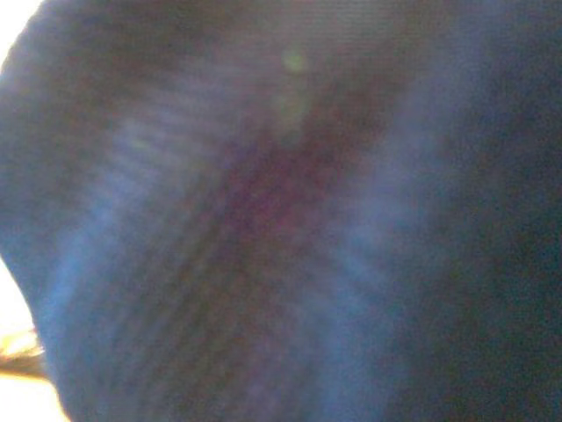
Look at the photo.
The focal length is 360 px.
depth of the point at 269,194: 70 mm
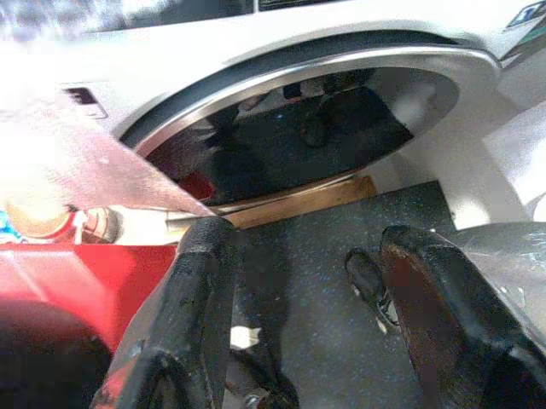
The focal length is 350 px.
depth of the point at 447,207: 779 mm
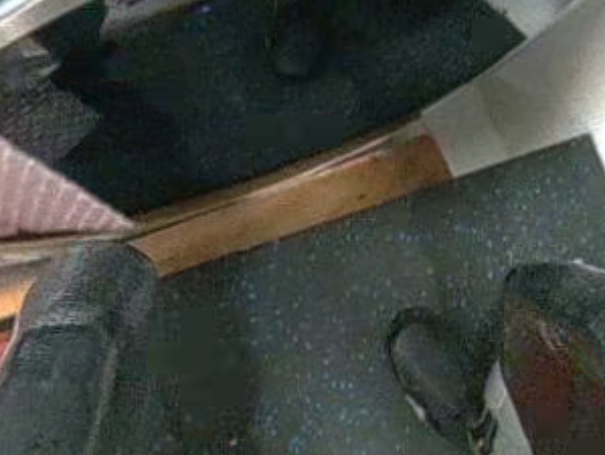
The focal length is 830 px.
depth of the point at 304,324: 744 mm
